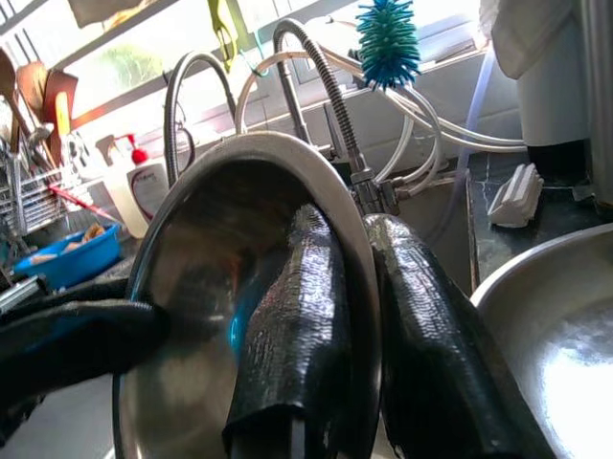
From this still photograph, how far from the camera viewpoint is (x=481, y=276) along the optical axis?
25.2 centimetres

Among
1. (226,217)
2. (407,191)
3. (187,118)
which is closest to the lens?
(226,217)

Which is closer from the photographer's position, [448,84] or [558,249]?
[558,249]

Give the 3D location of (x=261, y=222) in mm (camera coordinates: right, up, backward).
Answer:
(-18, 0, -154)

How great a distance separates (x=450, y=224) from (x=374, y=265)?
42.4 cm

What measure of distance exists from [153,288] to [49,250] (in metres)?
0.642

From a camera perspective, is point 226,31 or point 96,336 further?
point 226,31

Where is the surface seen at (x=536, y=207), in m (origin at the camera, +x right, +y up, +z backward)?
(0.190, 0.011, -0.312)

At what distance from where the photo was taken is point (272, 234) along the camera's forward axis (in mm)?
158

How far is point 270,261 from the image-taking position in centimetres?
16.5

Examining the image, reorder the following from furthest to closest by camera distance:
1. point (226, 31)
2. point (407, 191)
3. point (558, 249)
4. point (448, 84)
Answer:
point (226, 31) > point (448, 84) > point (407, 191) > point (558, 249)

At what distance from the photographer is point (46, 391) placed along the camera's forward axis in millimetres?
128

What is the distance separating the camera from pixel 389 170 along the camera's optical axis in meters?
0.475

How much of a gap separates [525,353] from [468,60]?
1.247ft

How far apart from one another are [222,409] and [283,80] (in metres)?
0.444

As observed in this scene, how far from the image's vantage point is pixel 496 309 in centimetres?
18.0

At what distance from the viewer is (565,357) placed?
0.168m

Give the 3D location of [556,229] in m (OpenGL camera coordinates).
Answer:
(0.178, -0.006, -0.270)

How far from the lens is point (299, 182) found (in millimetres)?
106

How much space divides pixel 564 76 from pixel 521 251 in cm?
16.3

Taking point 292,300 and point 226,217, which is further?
point 226,217

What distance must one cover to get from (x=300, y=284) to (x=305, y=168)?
1.81 inches

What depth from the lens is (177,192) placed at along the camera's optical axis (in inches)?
6.05
